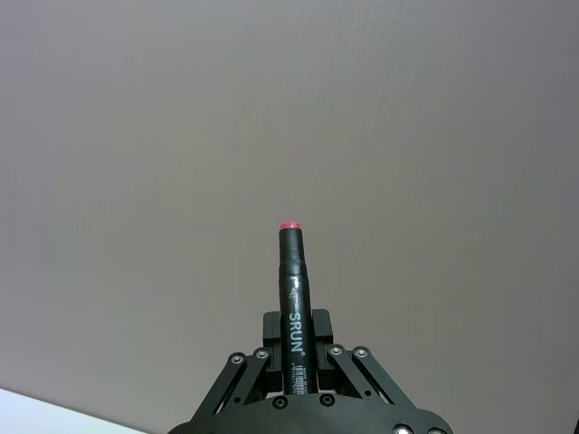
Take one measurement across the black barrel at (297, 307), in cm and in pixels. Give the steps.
Actual size ≈ 1.3 cm
Opposite edges: (279, 308), (310, 307)
Size in the image = √((310 − 279)² + (308 − 307)²) = 31 px
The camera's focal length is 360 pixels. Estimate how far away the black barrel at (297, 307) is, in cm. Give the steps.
Distance from the camera = focal length × actual size ÷ size in the image = 360 × 1.3 ÷ 31 = 15.1 cm
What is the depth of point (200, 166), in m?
0.298
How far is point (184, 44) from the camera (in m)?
0.285
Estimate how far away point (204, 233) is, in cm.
30.7
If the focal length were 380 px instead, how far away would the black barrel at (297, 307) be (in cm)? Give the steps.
Distance from the camera = focal length × actual size ÷ size in the image = 380 × 1.3 ÷ 31 = 15.9 cm
